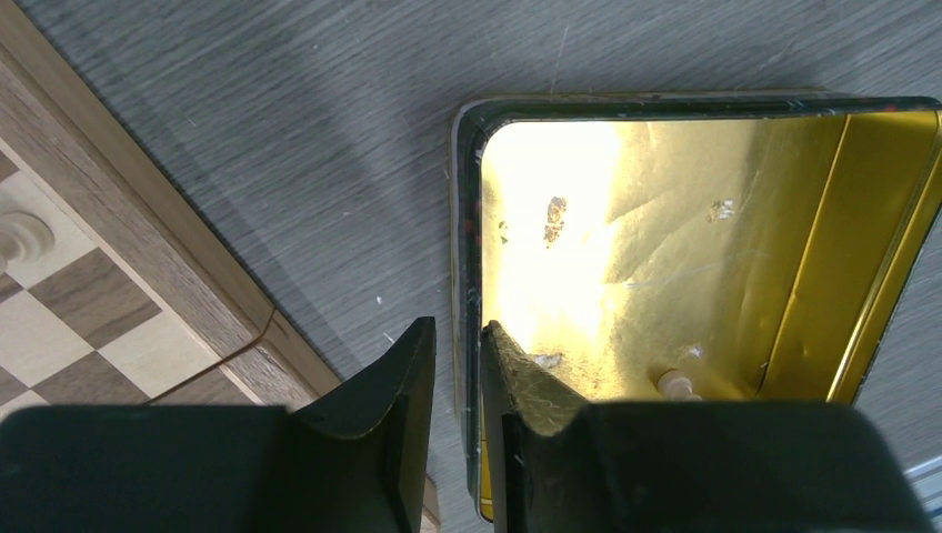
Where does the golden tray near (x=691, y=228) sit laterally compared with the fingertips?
10.5 cm right
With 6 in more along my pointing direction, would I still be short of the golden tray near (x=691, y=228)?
no
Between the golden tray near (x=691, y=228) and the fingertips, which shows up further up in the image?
the golden tray near (x=691, y=228)
